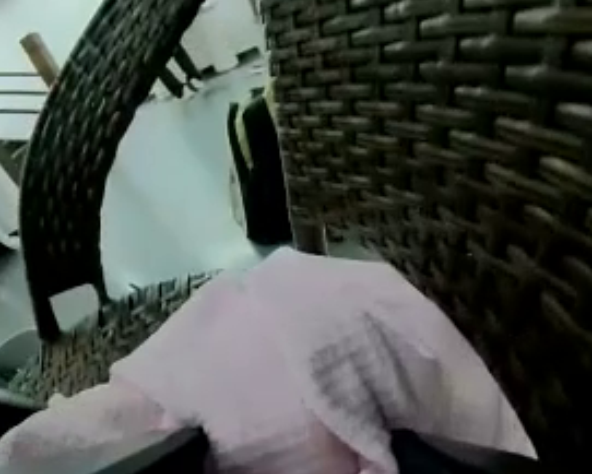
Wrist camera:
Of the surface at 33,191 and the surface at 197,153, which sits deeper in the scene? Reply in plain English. Farther: the surface at 197,153
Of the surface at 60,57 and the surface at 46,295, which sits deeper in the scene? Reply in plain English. Farther: the surface at 60,57
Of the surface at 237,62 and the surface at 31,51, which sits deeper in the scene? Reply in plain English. Farther: the surface at 237,62
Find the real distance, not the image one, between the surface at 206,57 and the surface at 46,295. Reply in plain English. ~13 ft
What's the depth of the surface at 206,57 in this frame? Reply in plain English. About 11 ft.
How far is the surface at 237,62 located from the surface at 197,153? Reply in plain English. Roughly 8 ft in a straight line.
